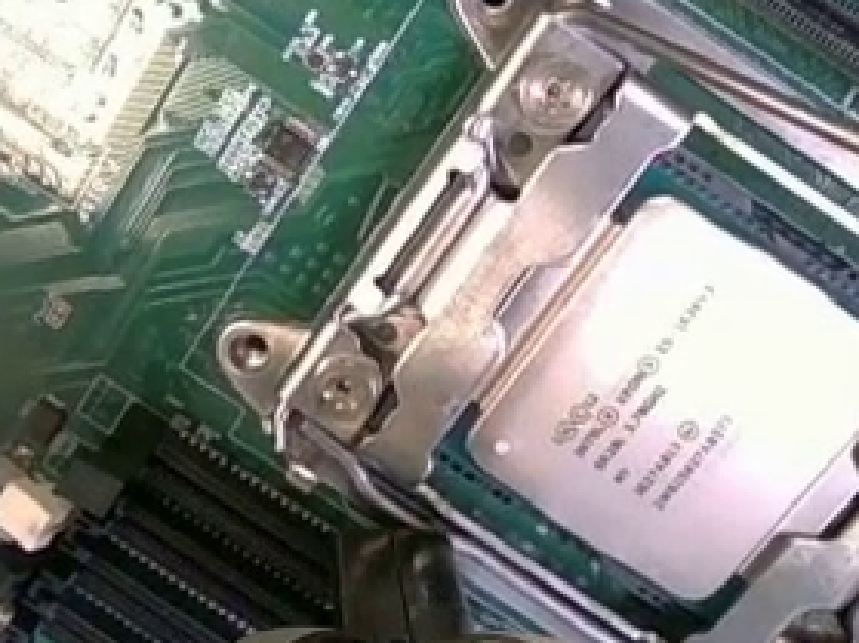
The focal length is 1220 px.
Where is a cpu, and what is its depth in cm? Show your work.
Pixel: (694, 392)
Opposite edges: (581, 540), (787, 267)
Size in pixels = sqrt((787 - 581)^2 + (540 - 267)^2) = 342 px
Physical size ≈ 4.2 cm
Distance from the camera = focal length * physical size / size in pixels = 1220 * 4.2 / 342 = 15.0 cm
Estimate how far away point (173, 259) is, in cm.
16.2
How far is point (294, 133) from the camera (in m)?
0.155
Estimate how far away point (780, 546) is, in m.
0.151
